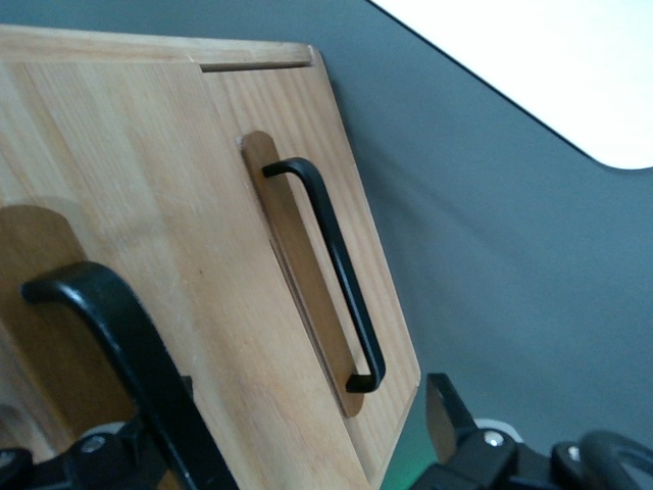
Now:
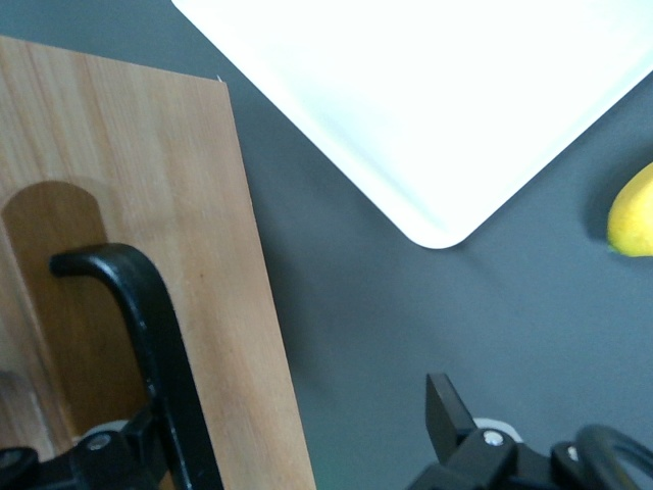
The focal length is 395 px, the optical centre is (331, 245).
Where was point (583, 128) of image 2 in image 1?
out of view
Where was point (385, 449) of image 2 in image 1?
[551, 415]
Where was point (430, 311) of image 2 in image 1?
[619, 251]
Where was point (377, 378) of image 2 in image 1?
[541, 337]
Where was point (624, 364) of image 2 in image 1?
out of view
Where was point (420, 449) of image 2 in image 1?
[601, 413]
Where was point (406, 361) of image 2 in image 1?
[583, 315]
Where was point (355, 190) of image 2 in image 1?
[510, 111]
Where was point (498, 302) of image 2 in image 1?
out of view
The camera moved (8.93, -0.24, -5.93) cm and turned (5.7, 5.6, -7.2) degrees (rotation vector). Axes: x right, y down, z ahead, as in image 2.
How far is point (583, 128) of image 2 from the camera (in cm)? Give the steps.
Match in image 1: out of view, so can't triangulate
Estimated depth: about 27.7 cm
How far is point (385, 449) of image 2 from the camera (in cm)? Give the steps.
Match in image 1: (551, 415)
Lens distortion: small
With the camera's turn undone = (551, 415) rotated by (-5.7, -5.6, 7.2) degrees = (488, 479)
Parallax in x = 488 - 385 = 103 px
Pixels from centre = 488 - 331 = 157 px
Depth = (focal length * move right - pixels from centre * move ahead) / parallax = (395 * 8.93 - 157 * (-5.93)) / 103 = (3527.35 - (-931.01)) / 103 = 4458.36 / 103 = 43.3 cm
